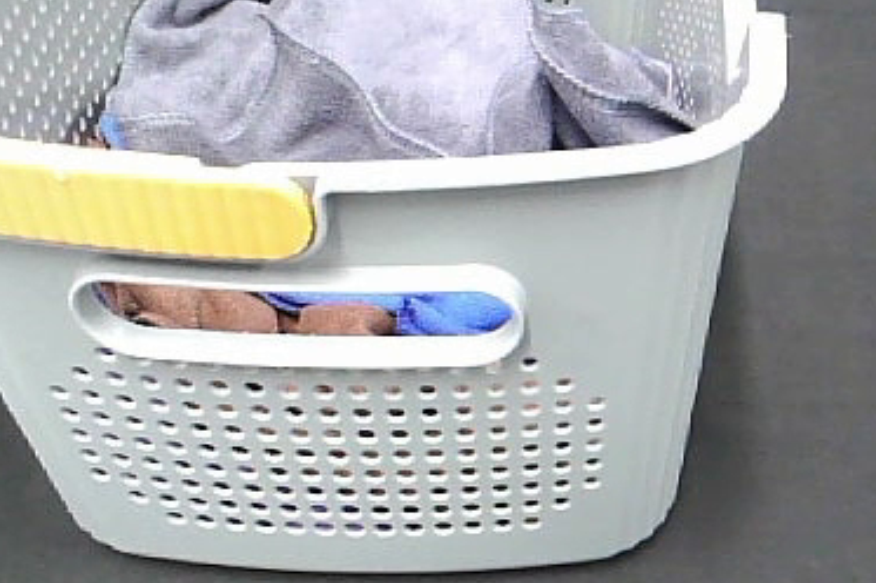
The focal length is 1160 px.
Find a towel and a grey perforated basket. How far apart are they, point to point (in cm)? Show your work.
Towel: pixel (391, 59), depth: about 50.1 cm
Grey perforated basket: pixel (381, 424), depth: about 35.4 cm
Difference in the image plane: about 16.3 cm
Depth difference = 50.1 - 35.4 = 14.7 cm
Straight-line distance = sqrt(difference in the image plane^2 + depth difference^2) = sqrt(16.3^2 + 14.7^2) = 21.9 cm
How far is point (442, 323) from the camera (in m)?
0.426
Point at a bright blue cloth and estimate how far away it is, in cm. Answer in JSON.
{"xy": [454, 316], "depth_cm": 42.6}
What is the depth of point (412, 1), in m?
0.521
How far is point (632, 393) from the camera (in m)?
0.360
